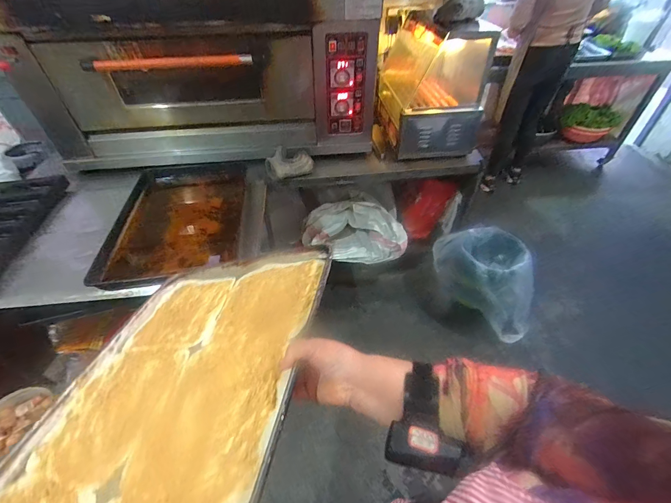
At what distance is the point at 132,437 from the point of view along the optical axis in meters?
0.396

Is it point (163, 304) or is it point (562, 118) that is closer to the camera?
point (163, 304)

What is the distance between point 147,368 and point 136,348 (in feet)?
0.231

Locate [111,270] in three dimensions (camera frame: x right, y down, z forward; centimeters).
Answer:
(-64.1, 5.5, 91.1)

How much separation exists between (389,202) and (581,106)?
1.524 m

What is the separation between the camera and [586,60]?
2086 mm

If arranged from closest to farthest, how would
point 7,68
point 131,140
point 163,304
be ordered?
1. point 163,304
2. point 7,68
3. point 131,140

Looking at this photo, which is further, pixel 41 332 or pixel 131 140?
pixel 41 332

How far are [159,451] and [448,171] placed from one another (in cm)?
152.7

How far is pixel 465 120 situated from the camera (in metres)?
1.322

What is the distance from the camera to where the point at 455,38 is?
50.52 inches

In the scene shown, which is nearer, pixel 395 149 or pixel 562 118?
pixel 395 149

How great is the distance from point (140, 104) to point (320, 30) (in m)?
0.760

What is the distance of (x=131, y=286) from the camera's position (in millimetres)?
899

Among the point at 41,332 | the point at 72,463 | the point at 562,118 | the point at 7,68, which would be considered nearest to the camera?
the point at 72,463

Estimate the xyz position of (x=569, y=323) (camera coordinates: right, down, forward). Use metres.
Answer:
(1.062, 0.328, 1.446)

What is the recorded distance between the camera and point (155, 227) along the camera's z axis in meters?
1.080

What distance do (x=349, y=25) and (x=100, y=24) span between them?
2.695ft

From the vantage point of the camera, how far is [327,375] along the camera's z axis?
1.199 ft

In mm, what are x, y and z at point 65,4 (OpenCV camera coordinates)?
(-849, -780, 1002)

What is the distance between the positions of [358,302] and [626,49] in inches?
85.92

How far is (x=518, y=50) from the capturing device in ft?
5.821

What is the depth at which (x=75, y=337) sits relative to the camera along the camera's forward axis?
1.486m
